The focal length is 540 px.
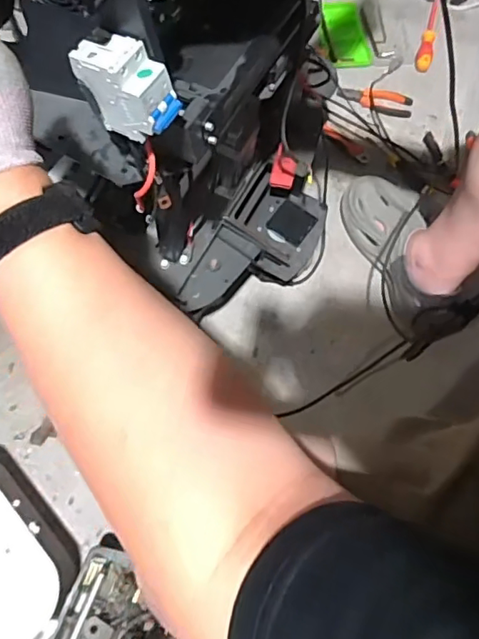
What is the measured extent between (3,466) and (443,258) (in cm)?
70.8

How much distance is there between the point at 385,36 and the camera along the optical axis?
1119 mm

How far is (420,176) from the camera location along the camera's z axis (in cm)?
101.6

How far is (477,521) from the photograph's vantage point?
350 mm

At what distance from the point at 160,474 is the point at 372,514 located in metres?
0.091

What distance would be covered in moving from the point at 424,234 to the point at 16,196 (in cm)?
68.6

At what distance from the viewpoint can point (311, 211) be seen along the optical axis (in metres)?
0.890

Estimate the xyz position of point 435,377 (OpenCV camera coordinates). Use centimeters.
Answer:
(30.4, 7.1, 90.6)

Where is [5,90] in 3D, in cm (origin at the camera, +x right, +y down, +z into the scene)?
(-13.3, -13.2, 28.1)

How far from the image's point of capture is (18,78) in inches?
11.44

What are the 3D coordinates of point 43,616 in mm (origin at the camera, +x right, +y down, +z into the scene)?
(-235, 331, 726)

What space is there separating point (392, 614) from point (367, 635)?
0.40 inches

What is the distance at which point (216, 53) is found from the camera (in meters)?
0.503

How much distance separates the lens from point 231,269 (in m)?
0.779

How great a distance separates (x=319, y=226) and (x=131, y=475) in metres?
0.694

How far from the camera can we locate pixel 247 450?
27.1cm

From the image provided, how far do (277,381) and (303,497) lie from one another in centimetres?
64.8

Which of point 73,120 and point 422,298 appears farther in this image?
point 422,298

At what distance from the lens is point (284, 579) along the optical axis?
0.226 meters
